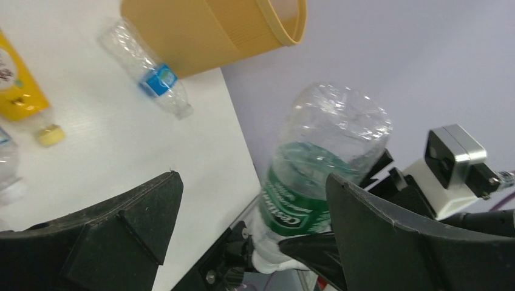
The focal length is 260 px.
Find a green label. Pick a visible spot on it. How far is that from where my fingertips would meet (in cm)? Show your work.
Where the fingertips would meet: pixel (252, 177), depth ≈ 14.9 cm
Green label: pixel (296, 215), depth ≈ 19.8 cm
Forward = object depth − fingertip depth = 19.8 − 14.9 = 4.9 cm
Right of the fingertips ≈ 3.1 cm
Down from the fingertips ≈ 3.4 cm
Straight-line distance = √(forward² + right² + down²) = √(4.9² + 3.1² + 3.4²) = 6.7 cm
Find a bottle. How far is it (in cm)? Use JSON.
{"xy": [333, 139], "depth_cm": 17.7}
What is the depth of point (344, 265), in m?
0.116
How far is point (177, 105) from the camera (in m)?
0.568
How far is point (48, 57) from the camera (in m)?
0.398
